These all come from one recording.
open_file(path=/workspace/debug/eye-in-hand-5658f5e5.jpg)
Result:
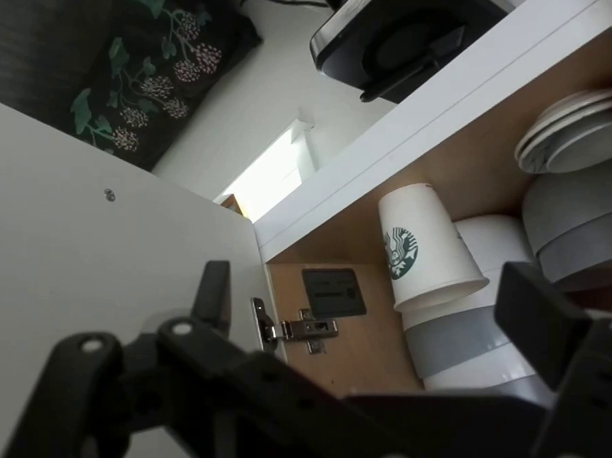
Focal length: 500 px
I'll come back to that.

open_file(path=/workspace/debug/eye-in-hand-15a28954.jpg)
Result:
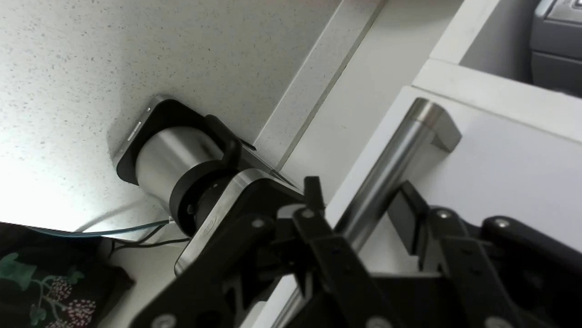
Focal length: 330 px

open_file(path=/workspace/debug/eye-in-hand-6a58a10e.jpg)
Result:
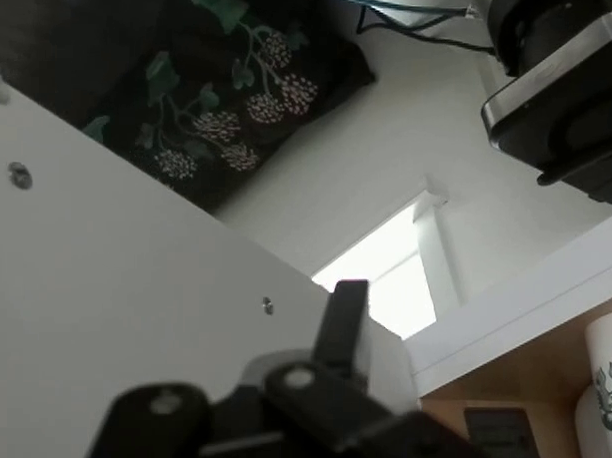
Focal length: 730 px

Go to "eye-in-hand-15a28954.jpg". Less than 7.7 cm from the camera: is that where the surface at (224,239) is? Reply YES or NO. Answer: NO
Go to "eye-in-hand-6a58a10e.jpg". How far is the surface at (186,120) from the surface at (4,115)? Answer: 113.8 cm
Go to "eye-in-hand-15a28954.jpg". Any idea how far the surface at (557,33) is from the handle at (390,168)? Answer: 12.8 cm
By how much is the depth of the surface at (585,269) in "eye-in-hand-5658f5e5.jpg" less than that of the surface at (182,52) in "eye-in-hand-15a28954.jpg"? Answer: 16.1 cm
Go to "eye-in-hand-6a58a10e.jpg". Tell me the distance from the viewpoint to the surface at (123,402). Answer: 11.3 cm
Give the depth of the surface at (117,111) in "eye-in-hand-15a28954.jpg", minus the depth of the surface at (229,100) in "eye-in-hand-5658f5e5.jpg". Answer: -71.3 cm
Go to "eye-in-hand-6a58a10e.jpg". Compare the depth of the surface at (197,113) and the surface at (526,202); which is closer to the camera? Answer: The surface at (526,202)
